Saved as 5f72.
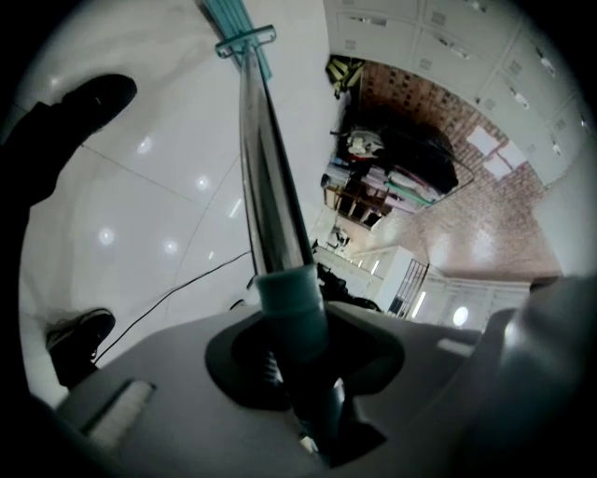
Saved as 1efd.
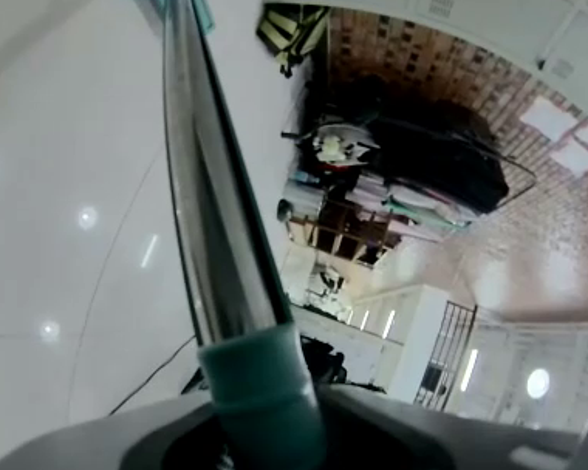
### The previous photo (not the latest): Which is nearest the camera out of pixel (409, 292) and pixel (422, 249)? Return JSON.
{"value": "pixel (422, 249)"}

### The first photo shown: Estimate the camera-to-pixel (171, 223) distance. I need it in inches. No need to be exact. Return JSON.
{"value_in": 13}

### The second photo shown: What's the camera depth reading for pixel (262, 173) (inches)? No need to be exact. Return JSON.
{"value_in": 44}

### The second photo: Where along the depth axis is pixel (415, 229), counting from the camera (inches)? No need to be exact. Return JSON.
{"value_in": 69}

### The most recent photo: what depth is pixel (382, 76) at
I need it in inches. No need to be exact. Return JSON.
{"value_in": 46}

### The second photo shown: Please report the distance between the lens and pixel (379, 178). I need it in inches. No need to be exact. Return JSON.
{"value_in": 71}

